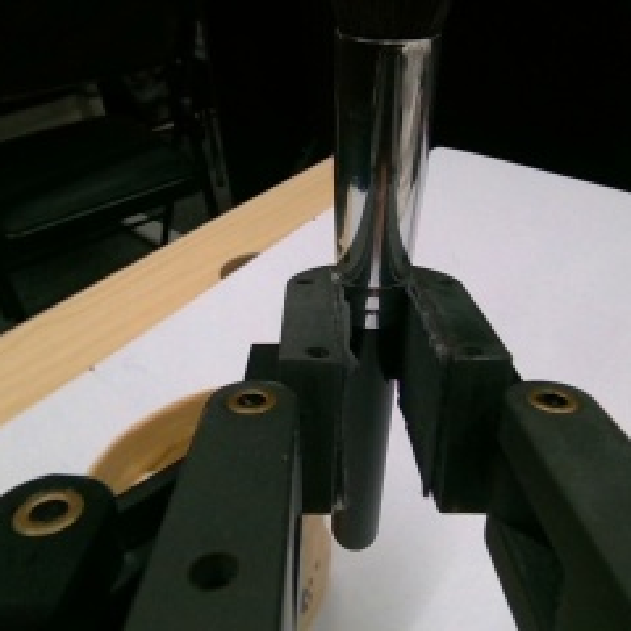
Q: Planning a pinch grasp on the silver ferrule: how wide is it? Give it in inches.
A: Maybe 0.5 inches.
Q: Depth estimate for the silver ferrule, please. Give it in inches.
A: Maybe 3.0 inches.
